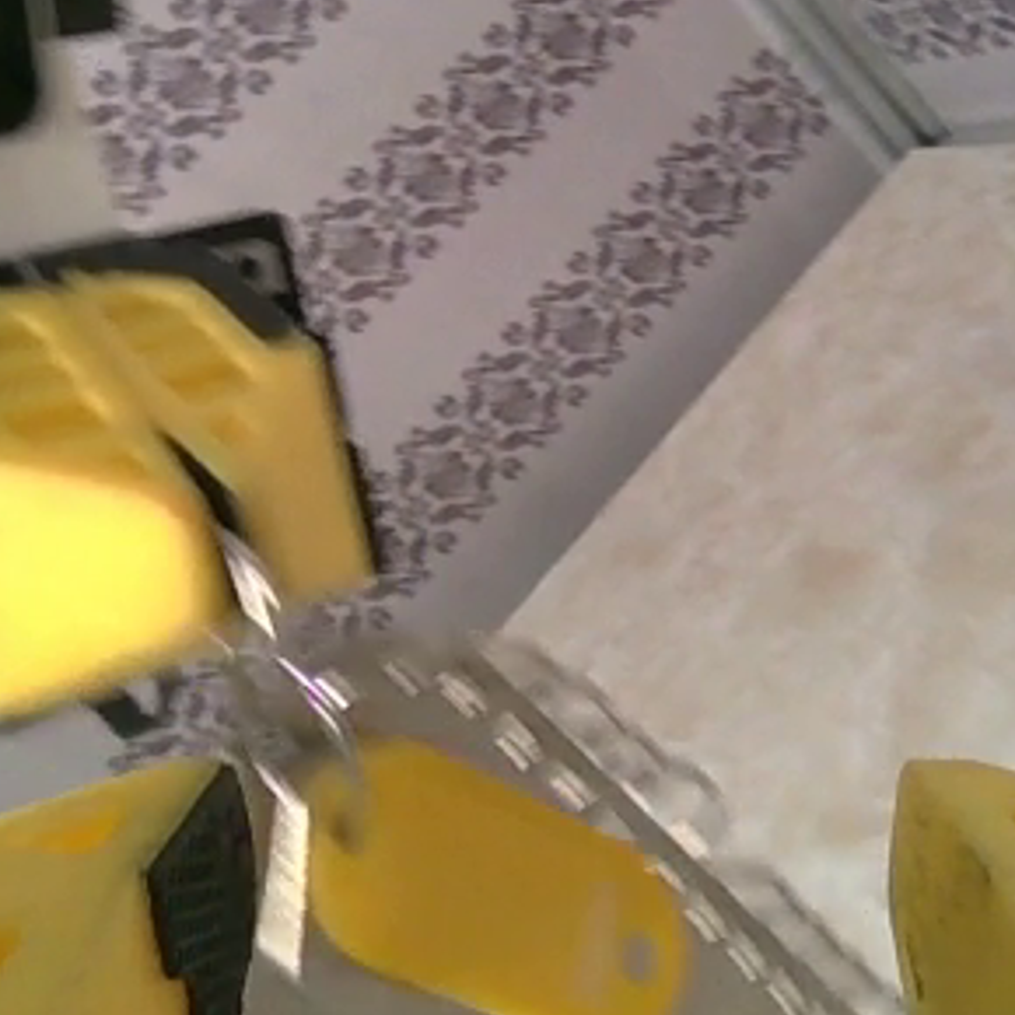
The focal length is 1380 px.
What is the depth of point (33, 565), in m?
0.151
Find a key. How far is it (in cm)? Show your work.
Pixel: (477, 887)
Edge pixels: (453, 998), (544, 805)
Span in the image = √((544 − 453)² + (998 − 805)²) = 213 px
Actual span ≈ 2.1 cm
Distance = focal length × actual span / span in the image = 1380 × 2.1 / 213 = 13.6 cm
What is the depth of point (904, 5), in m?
0.809
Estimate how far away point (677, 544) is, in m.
0.717
